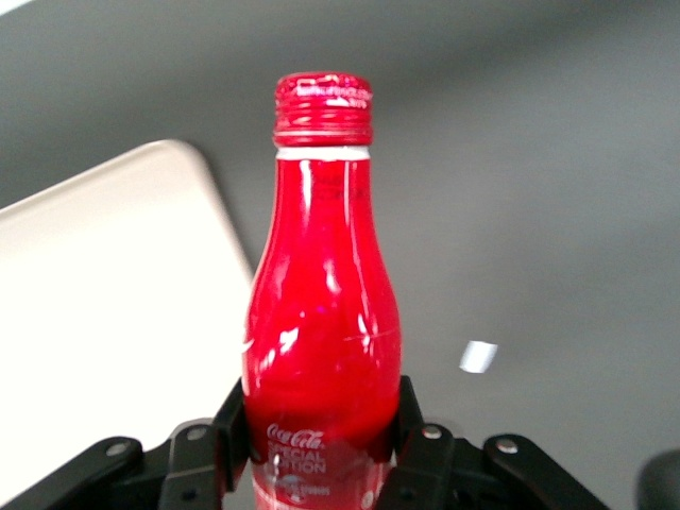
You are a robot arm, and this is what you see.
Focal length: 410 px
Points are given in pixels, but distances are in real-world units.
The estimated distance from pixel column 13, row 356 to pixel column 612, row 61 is 0.59 meters.
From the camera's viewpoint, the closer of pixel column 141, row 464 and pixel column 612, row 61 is pixel column 141, row 464.
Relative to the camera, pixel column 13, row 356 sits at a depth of 0.40 meters.
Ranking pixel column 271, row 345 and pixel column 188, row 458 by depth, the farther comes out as pixel column 271, row 345.
